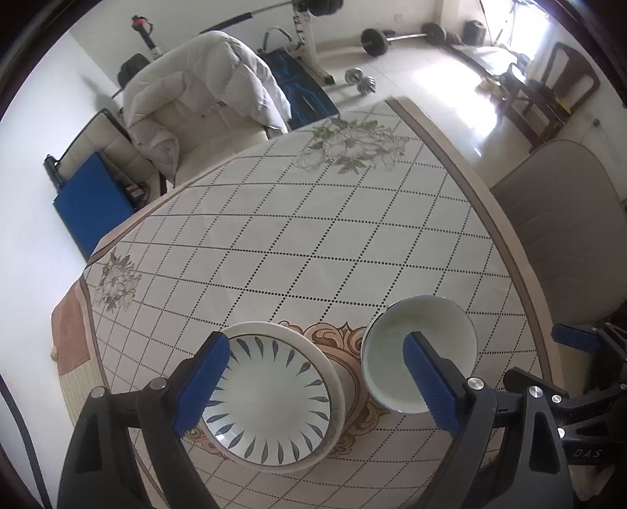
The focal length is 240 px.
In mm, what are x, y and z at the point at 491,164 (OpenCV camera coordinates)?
(1054, -608, 1052)

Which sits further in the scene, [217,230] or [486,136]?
[486,136]

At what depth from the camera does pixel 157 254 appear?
369mm

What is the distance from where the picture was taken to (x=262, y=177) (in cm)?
36.8

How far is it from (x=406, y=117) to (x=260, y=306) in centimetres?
41.5

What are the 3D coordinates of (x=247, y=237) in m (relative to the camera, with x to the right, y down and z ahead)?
(-0.101, -0.044, 0.348)

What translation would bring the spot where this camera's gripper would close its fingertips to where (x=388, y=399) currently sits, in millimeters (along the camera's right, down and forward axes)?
(71, 92, 66)

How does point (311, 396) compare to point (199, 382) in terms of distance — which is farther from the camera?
point (311, 396)

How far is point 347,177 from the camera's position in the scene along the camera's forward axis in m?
0.347

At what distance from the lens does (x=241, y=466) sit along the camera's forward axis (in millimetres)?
269

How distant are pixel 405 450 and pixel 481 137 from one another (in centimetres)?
167.3

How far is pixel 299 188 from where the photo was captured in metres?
0.354

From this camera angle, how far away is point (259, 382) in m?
0.277

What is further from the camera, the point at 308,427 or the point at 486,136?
the point at 486,136

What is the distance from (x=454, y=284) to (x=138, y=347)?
53.5cm

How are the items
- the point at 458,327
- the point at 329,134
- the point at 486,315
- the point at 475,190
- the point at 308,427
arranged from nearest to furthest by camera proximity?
1. the point at 458,327
2. the point at 308,427
3. the point at 486,315
4. the point at 475,190
5. the point at 329,134

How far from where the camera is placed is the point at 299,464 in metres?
0.220

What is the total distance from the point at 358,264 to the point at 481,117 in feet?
5.695

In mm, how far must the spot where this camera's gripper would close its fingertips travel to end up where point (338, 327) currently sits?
179

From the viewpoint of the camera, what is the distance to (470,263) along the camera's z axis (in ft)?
0.957

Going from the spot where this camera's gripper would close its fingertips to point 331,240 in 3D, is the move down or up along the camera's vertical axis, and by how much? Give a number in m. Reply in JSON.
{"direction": "up", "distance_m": 0.071}

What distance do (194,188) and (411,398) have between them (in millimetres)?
460

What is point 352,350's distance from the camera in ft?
0.958

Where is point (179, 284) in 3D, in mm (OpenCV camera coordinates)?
(-222, 29, 349)

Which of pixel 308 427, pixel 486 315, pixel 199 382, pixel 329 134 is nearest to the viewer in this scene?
pixel 199 382

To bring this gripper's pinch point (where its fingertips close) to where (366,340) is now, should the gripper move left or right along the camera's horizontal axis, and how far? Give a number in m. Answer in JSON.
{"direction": "right", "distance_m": 0.046}

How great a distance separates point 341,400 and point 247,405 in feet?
0.418
